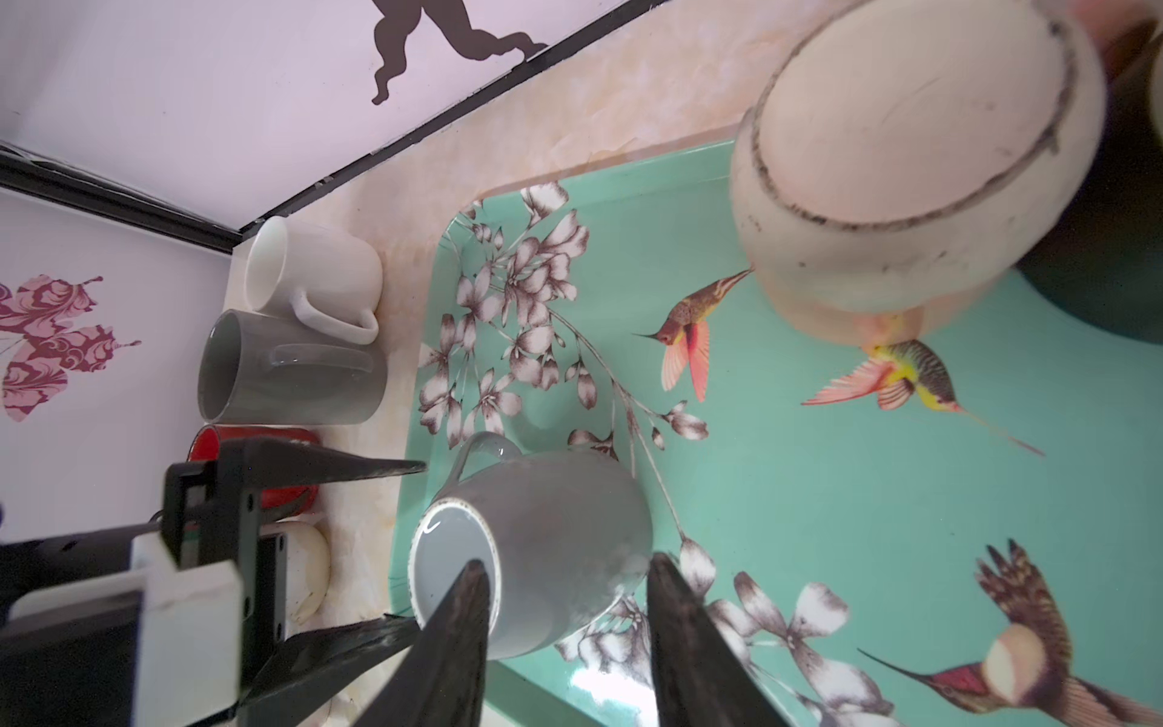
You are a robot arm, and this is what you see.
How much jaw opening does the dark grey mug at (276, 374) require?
~78 mm.
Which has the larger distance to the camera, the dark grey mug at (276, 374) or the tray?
The dark grey mug.
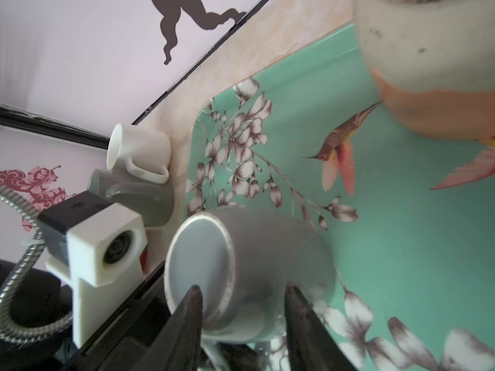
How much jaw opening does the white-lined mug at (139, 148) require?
~115 mm.
